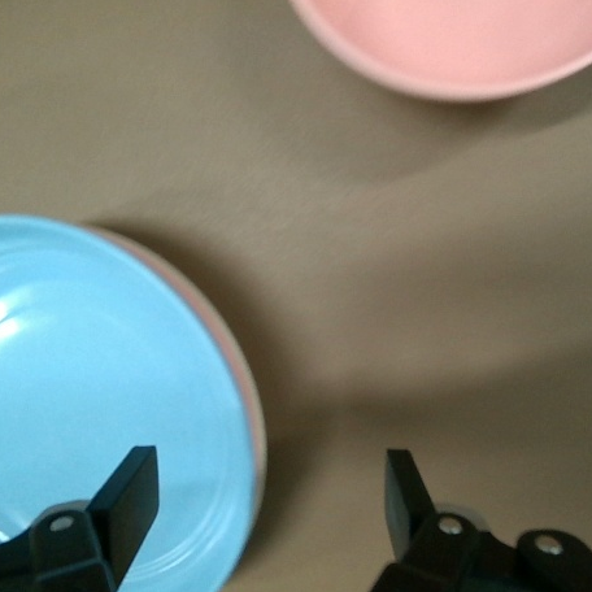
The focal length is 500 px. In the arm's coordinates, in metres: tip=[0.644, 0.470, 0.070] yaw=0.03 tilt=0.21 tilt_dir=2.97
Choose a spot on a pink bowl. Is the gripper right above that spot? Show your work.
Pink bowl: pixel (482, 26)
Where the gripper would land: (315, 403)
Gap right in the image ≈ 0.072 m
Gap up in the image ≈ 0.159 m
Image right, in the arm's axes = (cos(yaw), sin(yaw)) = (cos(0.03), sin(0.03)) = (1.000, 0.030)
Image up, in the arm's axes = (-sin(yaw), cos(yaw)) = (-0.030, 1.000)
Move = gap right · image right + gap up · image up = 0.072 · (1.000, 0.030) + 0.159 · (-0.030, 1.000) = (0.067, 0.161) m
Goal = tip + move = (0.644, 0.470) + (0.067, 0.161) = (0.711, 0.631) m
Length of the move = √(0.067² + 0.161²) = 0.174 m
Lined up (within 0.02 m)? 0.174 ≥ 0.02, so no
